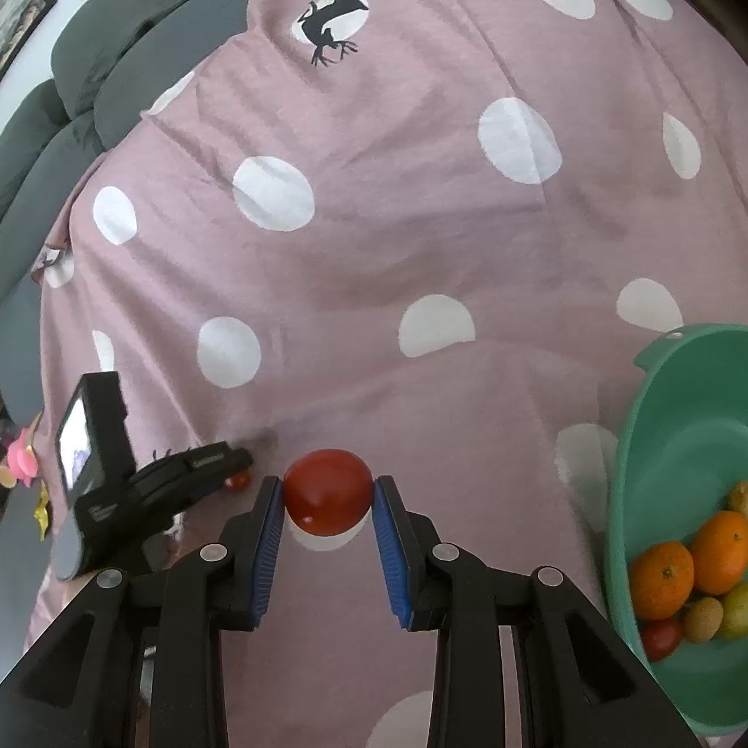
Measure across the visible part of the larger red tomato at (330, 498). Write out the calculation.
Actual size ≈ 3.0 cm
Endpoints: (318, 450), (339, 533)
Apparent size = √((339 − 318)² + (533 − 450)²) = 86 px
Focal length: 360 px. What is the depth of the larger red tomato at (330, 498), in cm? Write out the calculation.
Distance from the camera = focal length × actual size / apparent size = 360 × 3.0 / 86 = 12.6 cm
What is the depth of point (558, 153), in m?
0.181
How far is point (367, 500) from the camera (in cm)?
11.9
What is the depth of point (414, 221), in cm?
24.7
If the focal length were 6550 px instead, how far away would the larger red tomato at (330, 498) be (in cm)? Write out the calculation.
Distance from the camera = focal length × actual size / apparent size = 6550 × 3.0 / 86 = 228.5 cm
